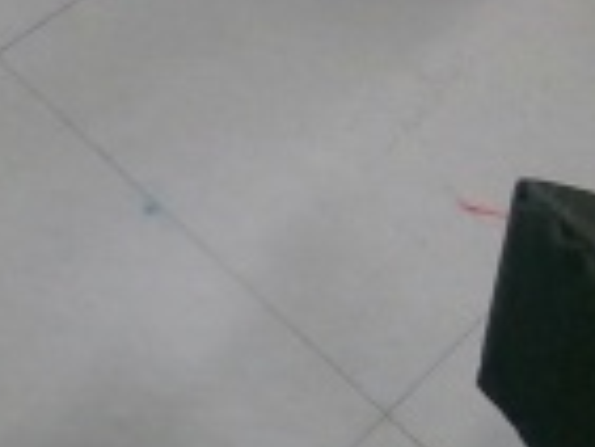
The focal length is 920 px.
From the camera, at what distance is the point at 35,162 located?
0.153m

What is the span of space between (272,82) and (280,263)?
1.47 inches

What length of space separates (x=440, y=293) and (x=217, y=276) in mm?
36

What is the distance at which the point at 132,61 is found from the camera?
16.8cm

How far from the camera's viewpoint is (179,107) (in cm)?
16.4

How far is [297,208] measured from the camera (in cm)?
15.7

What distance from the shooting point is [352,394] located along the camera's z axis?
0.141m

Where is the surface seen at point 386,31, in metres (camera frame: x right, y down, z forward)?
(0.015, -0.035, 0.181)

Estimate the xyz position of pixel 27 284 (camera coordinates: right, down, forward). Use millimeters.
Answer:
(-43, 9, 140)

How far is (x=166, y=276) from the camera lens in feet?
0.479

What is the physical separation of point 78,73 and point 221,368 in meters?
0.062

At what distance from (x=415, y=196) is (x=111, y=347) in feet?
0.193

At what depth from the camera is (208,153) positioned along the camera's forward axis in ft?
0.524

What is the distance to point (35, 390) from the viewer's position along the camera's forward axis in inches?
5.17

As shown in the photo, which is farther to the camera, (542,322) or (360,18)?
(360,18)

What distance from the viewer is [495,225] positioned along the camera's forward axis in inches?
6.41

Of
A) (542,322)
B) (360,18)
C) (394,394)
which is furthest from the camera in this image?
(360,18)

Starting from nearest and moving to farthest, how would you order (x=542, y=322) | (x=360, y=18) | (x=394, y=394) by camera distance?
(x=542, y=322)
(x=394, y=394)
(x=360, y=18)

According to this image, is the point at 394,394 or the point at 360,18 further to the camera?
the point at 360,18

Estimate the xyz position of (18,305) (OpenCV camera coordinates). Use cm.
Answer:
(-4.4, 1.3, 13.8)

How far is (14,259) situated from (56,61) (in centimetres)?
4.2

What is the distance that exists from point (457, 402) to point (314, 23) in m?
0.077
